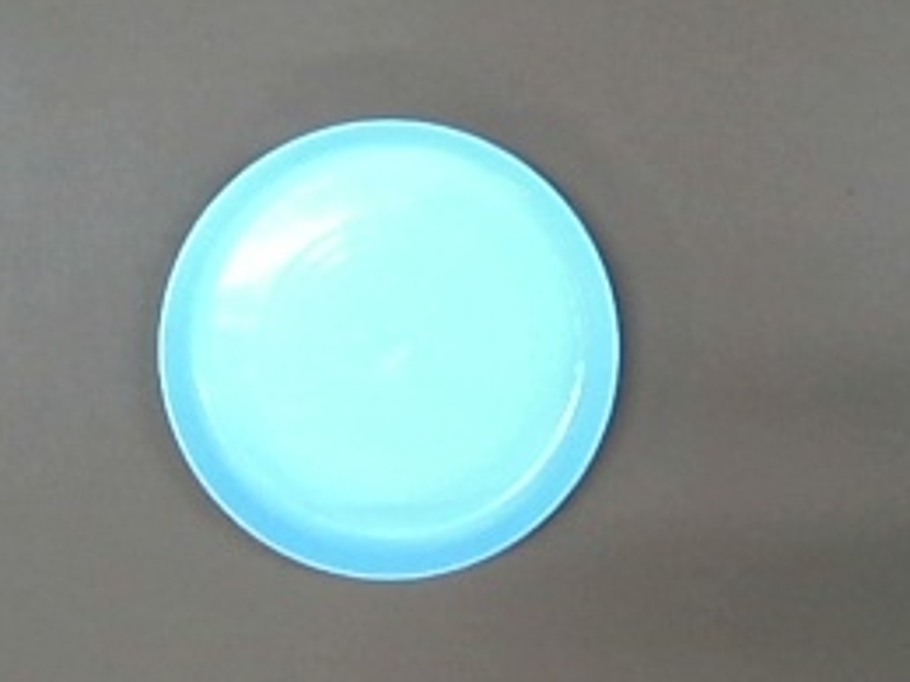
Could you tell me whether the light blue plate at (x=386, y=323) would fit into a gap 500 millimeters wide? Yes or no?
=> Yes
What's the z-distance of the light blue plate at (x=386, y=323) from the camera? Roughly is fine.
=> Looking through the camera, the light blue plate at (x=386, y=323) is about 56 centimeters away.
